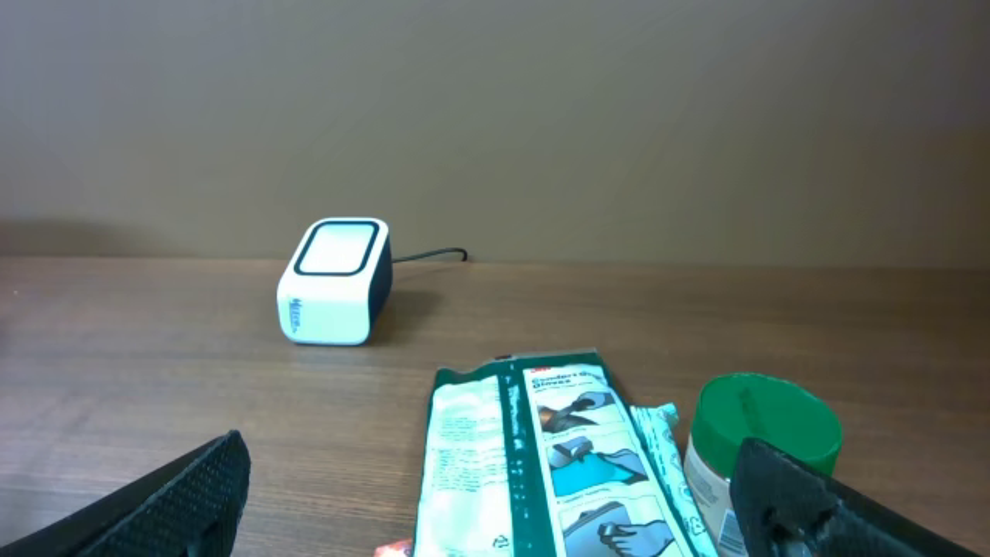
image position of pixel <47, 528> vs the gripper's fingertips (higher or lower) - Lower.
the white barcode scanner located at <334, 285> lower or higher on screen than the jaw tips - Higher.
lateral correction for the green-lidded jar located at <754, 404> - Right.
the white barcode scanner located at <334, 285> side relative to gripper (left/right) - Left.
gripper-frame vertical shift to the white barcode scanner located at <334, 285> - Down by 12.6 cm.
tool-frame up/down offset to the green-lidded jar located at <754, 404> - Down by 9.6 cm.
